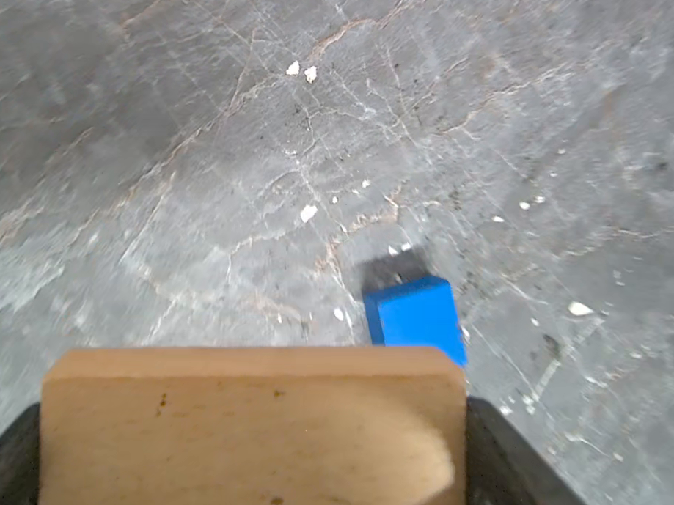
- How much distance separates the camera from the surface at <363, 308> in cm?
- Looks like 20.4 centimetres.
- Which one is less deep in the scene, the surface at <279, 46> or the tan wood bar at <254, 435>?
- It's the tan wood bar at <254, 435>.
- Which is closest to the camera between the surface at <32, 466> and the surface at <507, 61>?
- I'd say the surface at <32, 466>.
- Depth reading at the surface at <588, 153> in cm?
- The surface at <588, 153> sits about 23.0 centimetres away.
